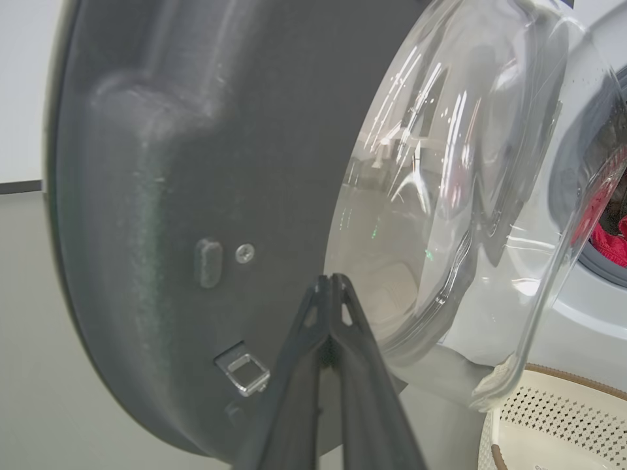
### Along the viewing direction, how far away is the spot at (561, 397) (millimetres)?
473

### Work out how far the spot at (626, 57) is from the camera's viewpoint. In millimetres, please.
298

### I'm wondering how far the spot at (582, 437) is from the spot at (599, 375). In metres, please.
0.109

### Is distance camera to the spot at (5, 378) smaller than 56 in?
yes

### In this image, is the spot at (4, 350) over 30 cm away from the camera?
yes

